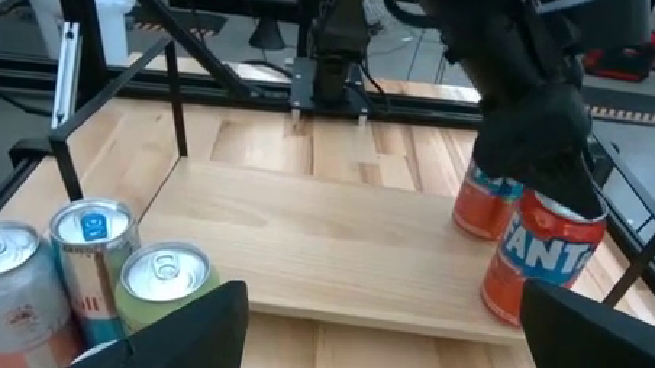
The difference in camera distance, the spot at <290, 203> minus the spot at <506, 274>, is 12.7 centimetres.
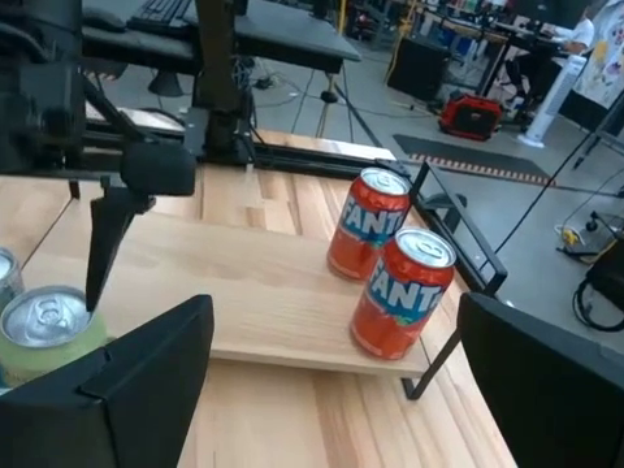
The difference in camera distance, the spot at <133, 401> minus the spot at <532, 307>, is -196.8 centimetres.
